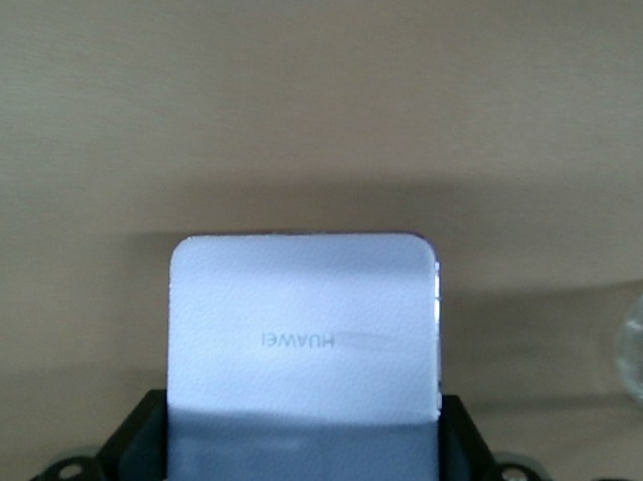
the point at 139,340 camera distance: 18.7 centimetres.
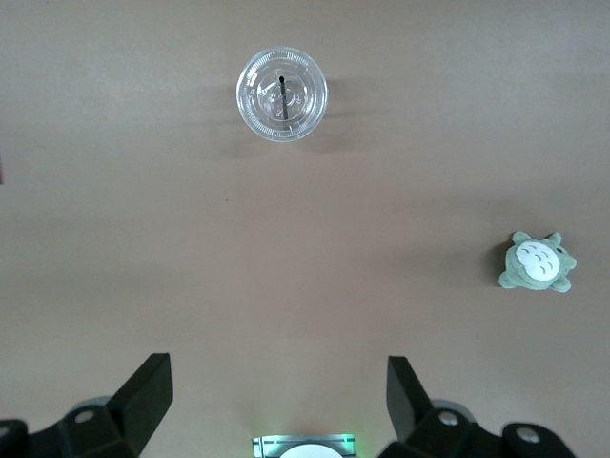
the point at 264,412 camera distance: 68.3 centimetres.
